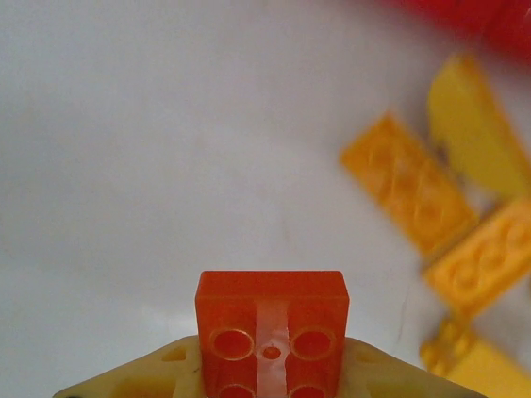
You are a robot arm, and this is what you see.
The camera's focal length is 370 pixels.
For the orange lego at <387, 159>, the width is three centimetres.
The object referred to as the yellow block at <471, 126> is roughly six centimetres long.
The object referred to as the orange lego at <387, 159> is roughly six centimetres long.
